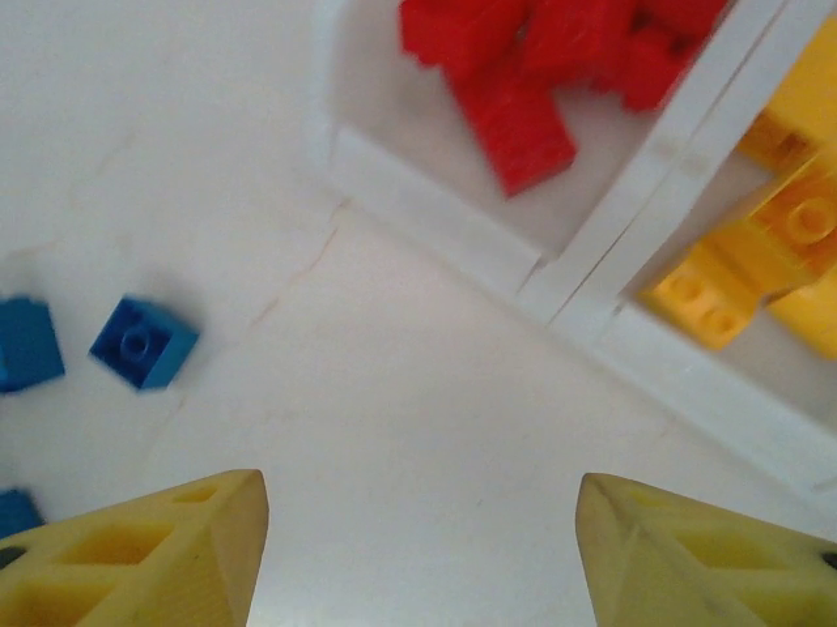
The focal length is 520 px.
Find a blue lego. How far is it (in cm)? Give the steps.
Position in the image: (30, 355)
Opposite edges: (32, 301), (32, 385)
Size in the image = 385 - 301 = 84 px
Actual size ≈ 4.1 cm
Distance from the camera = focal length × actual size / size in the image = 520 × 4.1 / 84 = 25.4 cm
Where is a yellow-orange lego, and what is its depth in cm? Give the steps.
Position in the image: (704, 299)
Opposite edges: (672, 272), (739, 333)
Size in the image = √((739 - 672)² + (333 - 272)²) = 91 px
Actual size ≈ 3.1 cm
Distance from the camera = focal length × actual size / size in the image = 520 × 3.1 / 91 = 17.7 cm
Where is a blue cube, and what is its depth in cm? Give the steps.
Position in the image: (144, 342)
Opposite edges: (107, 321), (180, 367)
Size in the image = √((180 - 107)² + (367 - 321)²) = 86 px
Actual size ≈ 3.7 cm
Distance from the camera = focal length × actual size / size in the image = 520 × 3.7 / 86 = 22.4 cm
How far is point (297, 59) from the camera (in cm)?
24.4
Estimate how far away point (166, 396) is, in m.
0.244
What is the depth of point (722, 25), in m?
0.143
